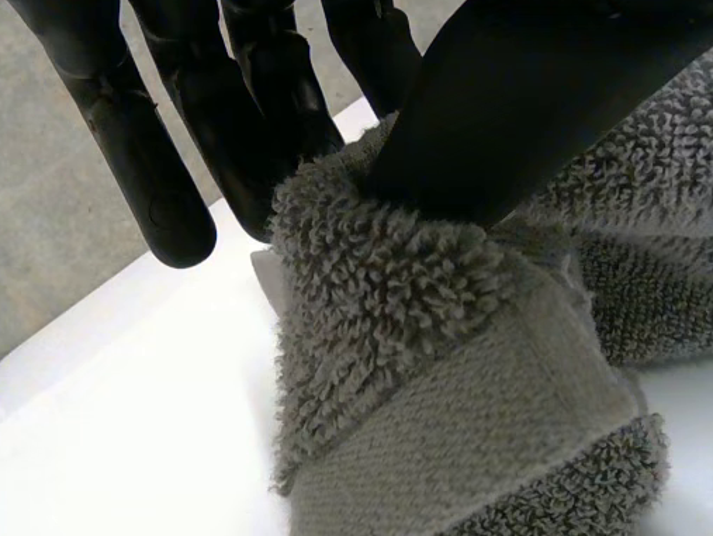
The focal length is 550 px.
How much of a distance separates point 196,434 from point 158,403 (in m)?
0.055

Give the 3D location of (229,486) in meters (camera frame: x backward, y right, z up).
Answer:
(-0.232, -0.053, -0.091)

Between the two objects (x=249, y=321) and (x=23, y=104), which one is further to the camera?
(x=23, y=104)

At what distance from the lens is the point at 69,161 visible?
1.691 feet

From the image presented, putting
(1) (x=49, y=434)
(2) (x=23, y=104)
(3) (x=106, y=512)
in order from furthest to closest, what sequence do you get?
(2) (x=23, y=104)
(1) (x=49, y=434)
(3) (x=106, y=512)

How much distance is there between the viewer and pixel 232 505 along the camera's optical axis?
223 millimetres

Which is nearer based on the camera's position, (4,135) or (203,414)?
(203,414)

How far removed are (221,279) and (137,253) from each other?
0.685 feet

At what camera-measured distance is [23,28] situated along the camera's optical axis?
46.6cm

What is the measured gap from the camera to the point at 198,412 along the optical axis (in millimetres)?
286

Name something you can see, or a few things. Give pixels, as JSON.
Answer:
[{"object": "flat-woven border strip", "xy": [477, 428]}]

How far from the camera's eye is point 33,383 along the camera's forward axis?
45.3 centimetres

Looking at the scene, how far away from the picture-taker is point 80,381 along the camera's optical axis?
400 mm

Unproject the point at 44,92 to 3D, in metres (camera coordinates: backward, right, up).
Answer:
(-0.489, -0.287, 0.162)

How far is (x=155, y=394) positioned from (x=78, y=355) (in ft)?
0.530

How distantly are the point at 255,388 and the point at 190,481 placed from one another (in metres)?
0.051

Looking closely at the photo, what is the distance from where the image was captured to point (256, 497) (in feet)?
0.718

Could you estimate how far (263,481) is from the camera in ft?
0.734
